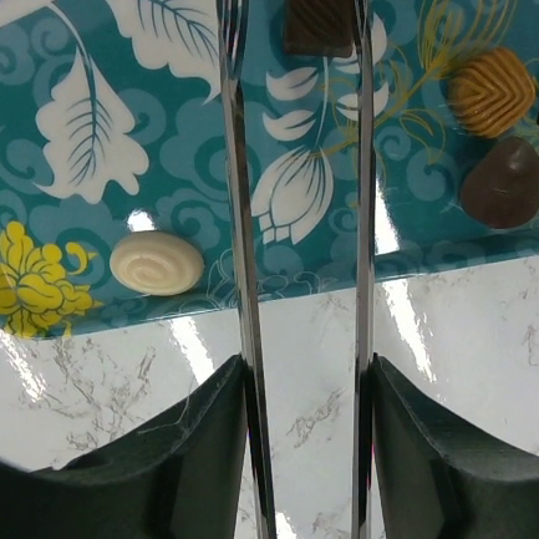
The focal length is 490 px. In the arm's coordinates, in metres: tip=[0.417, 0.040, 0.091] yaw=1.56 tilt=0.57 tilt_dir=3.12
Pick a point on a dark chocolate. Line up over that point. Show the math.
Dark chocolate: pixel (319, 25)
Spot straight below the gripper: (307, 296)
Error right in the image ≈ 0.006 m
Error up in the image ≈ 0.106 m
Image right, in the arm's axes = (cos(yaw), sin(yaw)) = (cos(1.56), sin(1.56)) = (0.011, 1.000)
Image up, in the arm's axes = (-sin(yaw), cos(yaw)) = (-1.000, 0.011)
Move = error right × image right + error up × image up = 0.006 × (0.011, 1.000) + 0.106 × (-1.000, 0.011) = (-0.106, 0.007) m
Target = tip + move = (0.417, 0.040) + (-0.106, 0.007) = (0.311, 0.047) m
Length of the move = √((-0.106)² + 0.007²) = 0.106 m
Lined up before moving (within 0.02 m)? 0.106 ≥ 0.02, so no
